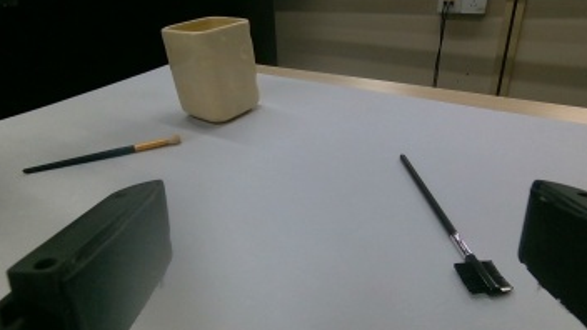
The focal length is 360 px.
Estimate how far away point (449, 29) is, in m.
1.378
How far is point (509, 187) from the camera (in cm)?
29.2
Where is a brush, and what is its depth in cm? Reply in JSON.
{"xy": [482, 279], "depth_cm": 21.2}
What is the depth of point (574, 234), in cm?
6.5
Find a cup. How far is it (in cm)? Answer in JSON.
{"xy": [207, 42], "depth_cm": 39.0}
